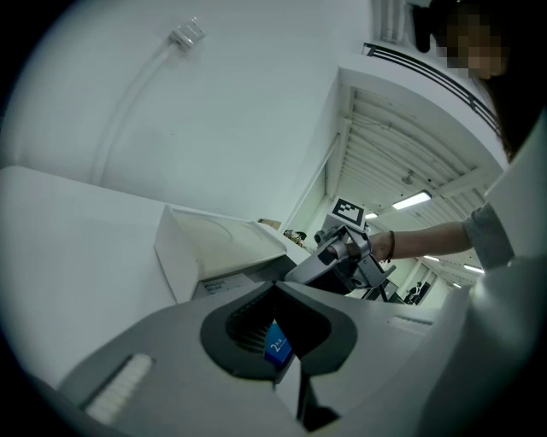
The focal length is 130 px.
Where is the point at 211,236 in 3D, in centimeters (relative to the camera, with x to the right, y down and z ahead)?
(-9.7, 3.2, 19.2)

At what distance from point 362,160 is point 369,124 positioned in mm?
1017

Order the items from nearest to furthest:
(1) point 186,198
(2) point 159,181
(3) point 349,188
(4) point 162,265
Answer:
(4) point 162,265 < (2) point 159,181 < (1) point 186,198 < (3) point 349,188

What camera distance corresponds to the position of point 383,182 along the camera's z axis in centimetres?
237.6

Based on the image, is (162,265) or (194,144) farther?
(194,144)

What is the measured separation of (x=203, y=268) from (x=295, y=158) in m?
1.221

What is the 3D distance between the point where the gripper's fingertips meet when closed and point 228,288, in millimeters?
104

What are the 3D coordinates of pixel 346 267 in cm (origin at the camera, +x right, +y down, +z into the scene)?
(12.6, 8.7, 19.3)

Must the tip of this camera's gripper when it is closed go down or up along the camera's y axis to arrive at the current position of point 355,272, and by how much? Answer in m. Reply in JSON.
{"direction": "down", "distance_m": 0.037}

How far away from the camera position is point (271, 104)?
1.881 feet

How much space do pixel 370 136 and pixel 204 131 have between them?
7.929 ft

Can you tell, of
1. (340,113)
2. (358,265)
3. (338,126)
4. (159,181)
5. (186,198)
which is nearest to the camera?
(358,265)

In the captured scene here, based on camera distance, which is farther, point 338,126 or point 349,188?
point 349,188

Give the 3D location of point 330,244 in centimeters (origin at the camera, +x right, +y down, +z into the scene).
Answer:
(9.0, 4.3, 18.8)

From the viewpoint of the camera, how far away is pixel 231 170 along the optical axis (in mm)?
643

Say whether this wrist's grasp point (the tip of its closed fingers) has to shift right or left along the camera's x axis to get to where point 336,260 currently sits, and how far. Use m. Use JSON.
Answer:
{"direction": "right", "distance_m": 0.086}

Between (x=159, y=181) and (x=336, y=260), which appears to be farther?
(x=159, y=181)

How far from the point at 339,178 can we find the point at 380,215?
6.138 ft

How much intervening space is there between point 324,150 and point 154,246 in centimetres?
211.0

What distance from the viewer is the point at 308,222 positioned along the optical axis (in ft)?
14.548

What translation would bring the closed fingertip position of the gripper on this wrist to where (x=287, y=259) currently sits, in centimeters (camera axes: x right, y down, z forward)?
(3.0, 5.3, 20.4)

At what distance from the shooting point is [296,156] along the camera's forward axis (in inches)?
44.71

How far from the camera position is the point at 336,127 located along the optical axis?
63.56 inches

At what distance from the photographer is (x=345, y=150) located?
2357 mm

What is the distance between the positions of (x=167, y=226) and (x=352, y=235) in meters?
0.284

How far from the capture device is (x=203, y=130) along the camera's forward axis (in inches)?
16.19

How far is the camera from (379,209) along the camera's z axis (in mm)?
3426
